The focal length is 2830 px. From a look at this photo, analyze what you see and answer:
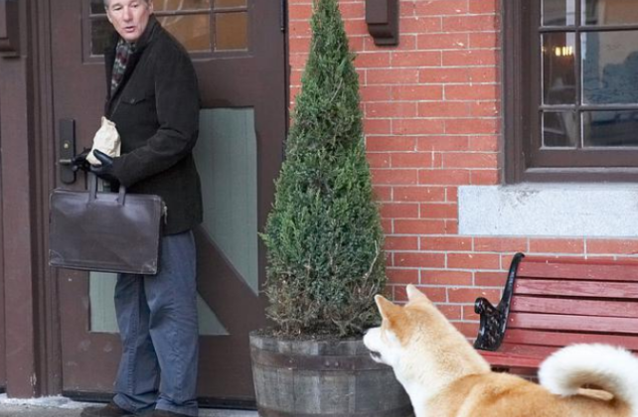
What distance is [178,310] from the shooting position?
1372 cm

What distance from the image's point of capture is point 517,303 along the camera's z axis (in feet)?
41.3

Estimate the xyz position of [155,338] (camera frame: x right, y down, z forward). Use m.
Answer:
(-0.80, 0.63, 13.82)

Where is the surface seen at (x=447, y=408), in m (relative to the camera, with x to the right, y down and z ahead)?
(0.42, 0.65, 9.15)

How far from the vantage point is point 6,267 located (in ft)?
49.6

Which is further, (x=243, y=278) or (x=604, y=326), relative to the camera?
(x=243, y=278)

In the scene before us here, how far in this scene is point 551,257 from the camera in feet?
42.3

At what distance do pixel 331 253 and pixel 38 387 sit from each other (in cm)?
325

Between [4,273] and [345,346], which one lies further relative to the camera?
[4,273]

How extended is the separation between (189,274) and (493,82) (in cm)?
186

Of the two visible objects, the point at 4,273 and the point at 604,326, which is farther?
the point at 4,273

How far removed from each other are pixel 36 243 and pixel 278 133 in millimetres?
1660

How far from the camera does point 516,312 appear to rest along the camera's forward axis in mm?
12574

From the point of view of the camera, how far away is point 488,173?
13105mm

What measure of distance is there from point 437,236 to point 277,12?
1.54m

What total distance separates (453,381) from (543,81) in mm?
4267

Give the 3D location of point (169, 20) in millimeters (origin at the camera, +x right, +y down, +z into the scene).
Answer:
(-771, -971, 14614)

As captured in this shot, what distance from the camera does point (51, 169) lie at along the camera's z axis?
1505cm

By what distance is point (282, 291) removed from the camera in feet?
41.6

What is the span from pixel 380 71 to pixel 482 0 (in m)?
0.70

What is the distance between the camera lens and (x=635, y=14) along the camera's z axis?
12997mm
